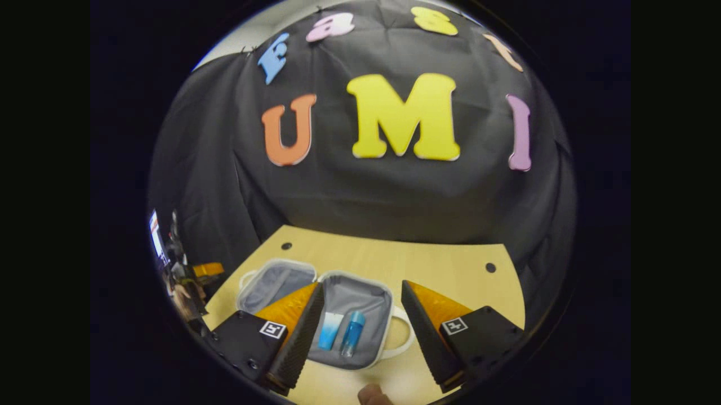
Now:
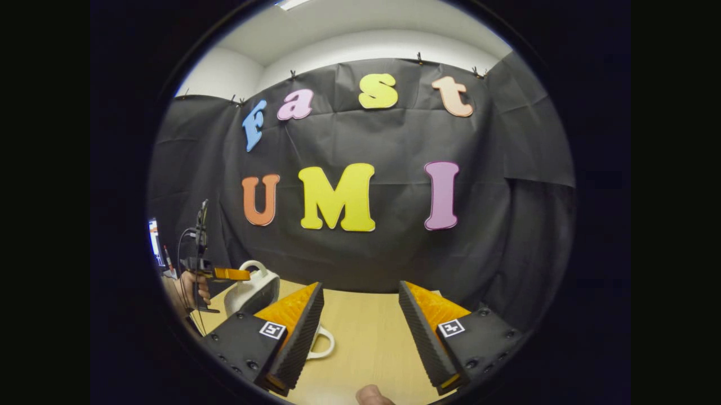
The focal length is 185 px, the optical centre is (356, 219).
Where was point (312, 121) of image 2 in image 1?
[358, 35]
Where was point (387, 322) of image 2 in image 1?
[471, 280]
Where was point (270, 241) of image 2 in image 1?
[305, 183]
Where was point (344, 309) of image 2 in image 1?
[412, 267]
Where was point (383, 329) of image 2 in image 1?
[469, 291]
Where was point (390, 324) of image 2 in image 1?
[474, 283]
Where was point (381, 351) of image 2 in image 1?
hidden
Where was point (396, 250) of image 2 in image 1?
[480, 187]
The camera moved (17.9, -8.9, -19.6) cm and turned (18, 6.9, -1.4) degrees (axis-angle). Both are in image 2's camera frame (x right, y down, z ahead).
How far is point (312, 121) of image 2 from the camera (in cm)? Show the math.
Same point in image 1: (358, 35)
Lens distortion: too large to triangulate
Estimated depth ≈ 75.9 cm
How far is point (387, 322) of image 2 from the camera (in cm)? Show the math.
Same point in image 1: (471, 280)
Lens distortion: too large to triangulate
Estimated depth ≈ 61.8 cm
